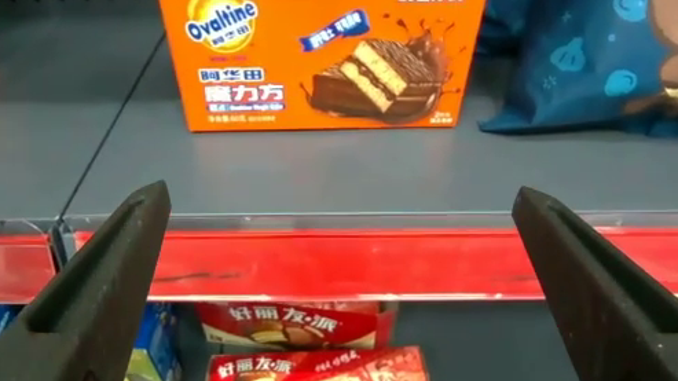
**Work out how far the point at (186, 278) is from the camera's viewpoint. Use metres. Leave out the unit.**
0.240

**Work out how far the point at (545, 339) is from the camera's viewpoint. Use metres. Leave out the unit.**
0.663

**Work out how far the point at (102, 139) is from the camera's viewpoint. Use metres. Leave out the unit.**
0.291

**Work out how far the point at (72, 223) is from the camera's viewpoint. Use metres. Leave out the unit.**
0.234

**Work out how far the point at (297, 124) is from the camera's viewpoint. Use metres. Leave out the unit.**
0.300

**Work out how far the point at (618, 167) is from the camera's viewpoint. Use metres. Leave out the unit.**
0.275

